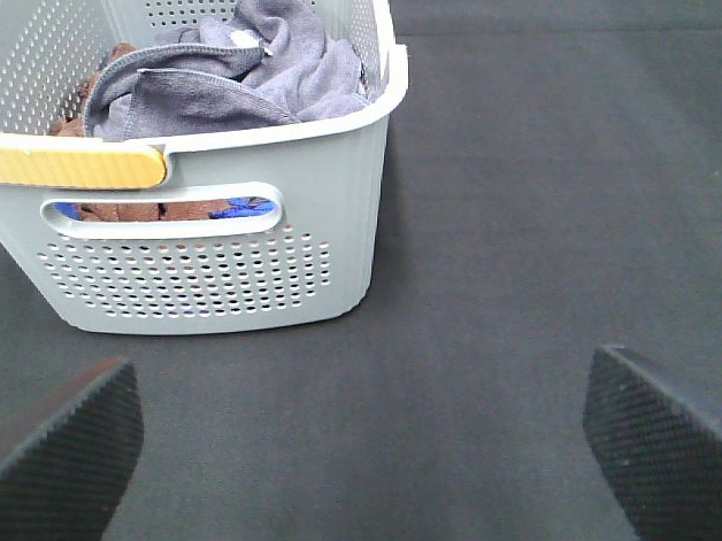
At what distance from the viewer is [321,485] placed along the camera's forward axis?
355mm

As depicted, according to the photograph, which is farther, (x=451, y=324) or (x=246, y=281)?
(x=451, y=324)

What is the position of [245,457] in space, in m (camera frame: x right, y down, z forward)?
(-0.073, 0.117, 0.364)

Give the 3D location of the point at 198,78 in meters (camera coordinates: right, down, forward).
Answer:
(-0.114, -0.135, 0.395)

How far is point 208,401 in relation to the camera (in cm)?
38.6

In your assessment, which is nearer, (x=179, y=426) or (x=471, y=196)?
(x=179, y=426)

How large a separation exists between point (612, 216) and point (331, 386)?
28.5 cm

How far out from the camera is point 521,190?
1.674 ft

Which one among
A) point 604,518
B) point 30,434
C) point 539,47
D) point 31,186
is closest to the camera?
point 30,434

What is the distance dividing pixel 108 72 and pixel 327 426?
12.61 inches

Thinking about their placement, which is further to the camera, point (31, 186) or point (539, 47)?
point (539, 47)

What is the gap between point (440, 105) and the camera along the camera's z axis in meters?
0.59

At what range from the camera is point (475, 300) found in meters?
0.44

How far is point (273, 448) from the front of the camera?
0.37 meters

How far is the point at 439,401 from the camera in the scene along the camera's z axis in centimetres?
38.9

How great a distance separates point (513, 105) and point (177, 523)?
482mm

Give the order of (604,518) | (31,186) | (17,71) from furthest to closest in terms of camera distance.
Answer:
(17,71), (604,518), (31,186)

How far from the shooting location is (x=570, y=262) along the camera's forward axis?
0.46 m

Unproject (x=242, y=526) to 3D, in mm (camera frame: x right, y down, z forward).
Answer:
(-69, 149, 340)

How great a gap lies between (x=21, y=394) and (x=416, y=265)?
0.966 ft

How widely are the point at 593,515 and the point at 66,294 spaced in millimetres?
352

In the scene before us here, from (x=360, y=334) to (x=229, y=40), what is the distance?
0.28 m

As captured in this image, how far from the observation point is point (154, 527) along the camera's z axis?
33.9cm
